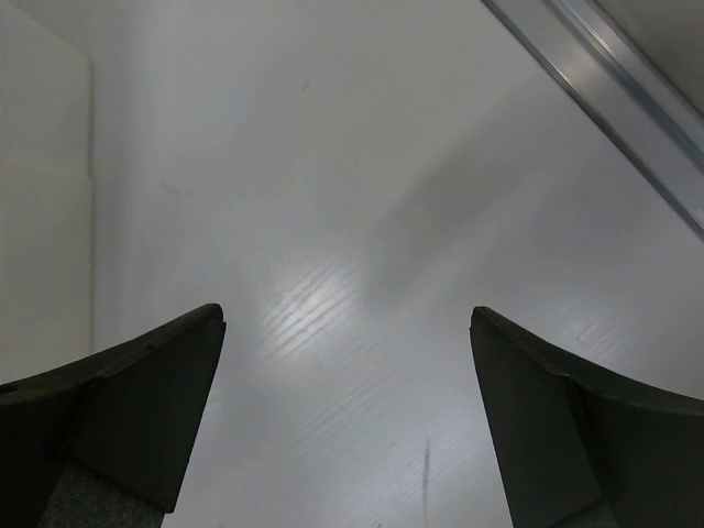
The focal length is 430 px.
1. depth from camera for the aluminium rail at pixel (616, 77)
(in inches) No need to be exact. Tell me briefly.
10 inches from the camera.
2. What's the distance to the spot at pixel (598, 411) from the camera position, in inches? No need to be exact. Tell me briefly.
Maybe 3 inches.
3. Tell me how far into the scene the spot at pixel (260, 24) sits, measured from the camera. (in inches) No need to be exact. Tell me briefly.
The depth is 11 inches.
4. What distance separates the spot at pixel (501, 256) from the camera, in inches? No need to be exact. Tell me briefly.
I'd estimate 11 inches.
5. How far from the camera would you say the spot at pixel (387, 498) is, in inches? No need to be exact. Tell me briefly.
It's about 12 inches away.
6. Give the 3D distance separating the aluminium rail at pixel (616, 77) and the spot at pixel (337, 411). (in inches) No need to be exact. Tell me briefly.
Close to 11 inches.
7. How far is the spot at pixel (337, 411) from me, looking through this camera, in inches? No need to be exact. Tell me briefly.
Close to 12 inches.
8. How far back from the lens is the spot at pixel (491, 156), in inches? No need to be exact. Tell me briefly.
Its depth is about 11 inches.
